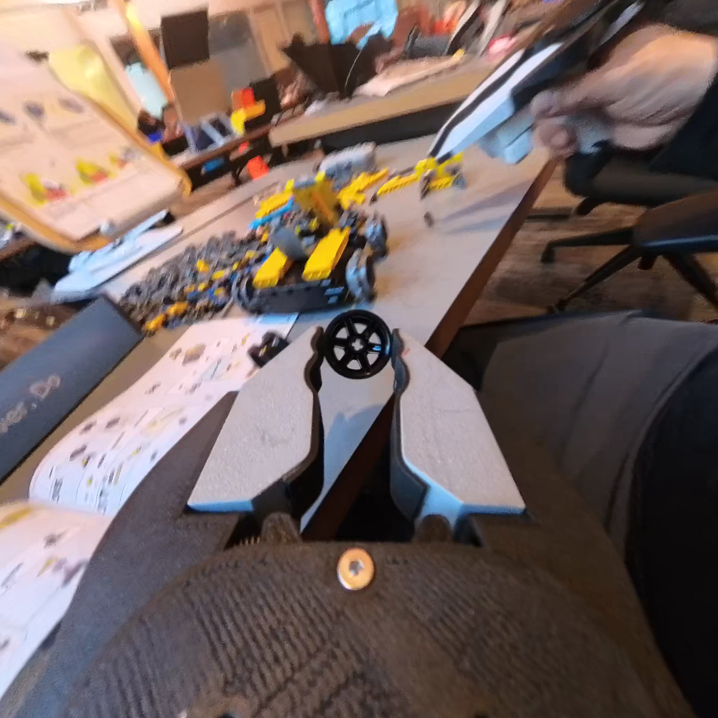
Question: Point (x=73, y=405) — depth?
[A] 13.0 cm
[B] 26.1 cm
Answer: B

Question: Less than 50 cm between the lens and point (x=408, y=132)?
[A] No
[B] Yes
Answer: A

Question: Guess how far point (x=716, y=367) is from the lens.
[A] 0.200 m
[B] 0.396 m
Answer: A

